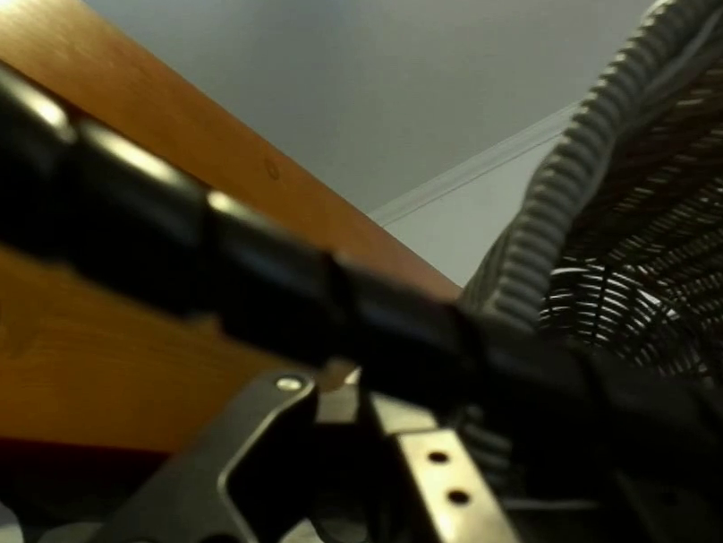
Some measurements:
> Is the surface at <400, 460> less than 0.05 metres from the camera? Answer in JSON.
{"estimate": false}
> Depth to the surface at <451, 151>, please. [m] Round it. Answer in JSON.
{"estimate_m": 1.88}
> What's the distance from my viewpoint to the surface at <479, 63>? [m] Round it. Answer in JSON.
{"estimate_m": 1.67}
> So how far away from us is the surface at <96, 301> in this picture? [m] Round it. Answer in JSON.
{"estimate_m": 0.25}
